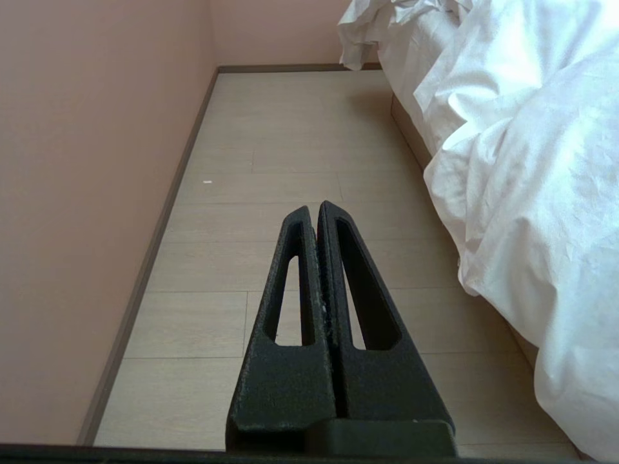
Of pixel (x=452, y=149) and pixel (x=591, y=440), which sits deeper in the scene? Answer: pixel (x=452, y=149)
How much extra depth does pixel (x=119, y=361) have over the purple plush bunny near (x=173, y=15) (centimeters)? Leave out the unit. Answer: purple plush bunny not visible
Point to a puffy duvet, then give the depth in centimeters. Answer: (x=561, y=193), 48.1 cm
